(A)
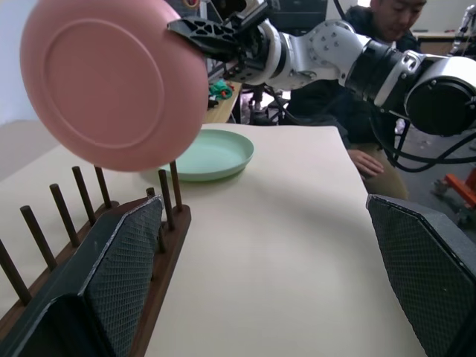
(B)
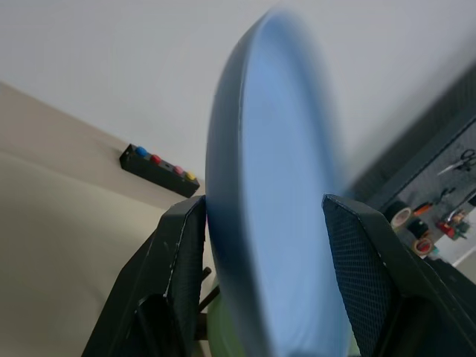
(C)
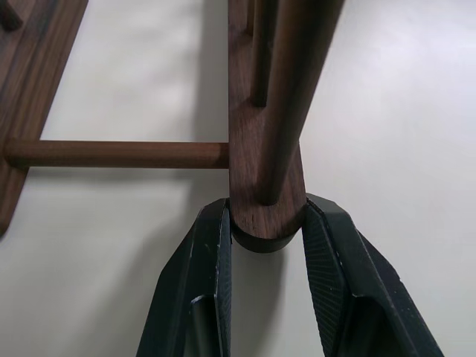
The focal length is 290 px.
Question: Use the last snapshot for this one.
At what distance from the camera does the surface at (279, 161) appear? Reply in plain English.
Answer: In camera coordinates, the surface at (279, 161) has a depth of 71mm.

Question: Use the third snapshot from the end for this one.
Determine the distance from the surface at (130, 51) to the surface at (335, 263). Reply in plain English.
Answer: A straight line from the surface at (130, 51) to the surface at (335, 263) would be 281mm long.

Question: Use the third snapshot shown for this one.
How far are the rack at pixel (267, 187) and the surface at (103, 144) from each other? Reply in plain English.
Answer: The distance from the rack at pixel (267, 187) to the surface at (103, 144) is 64mm.

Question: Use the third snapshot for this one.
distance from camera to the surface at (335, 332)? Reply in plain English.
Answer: From the lens, the surface at (335, 332) is about 65mm away.

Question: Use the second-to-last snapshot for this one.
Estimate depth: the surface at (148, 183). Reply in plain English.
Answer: The surface at (148, 183) has a depth from the camera of 571mm.

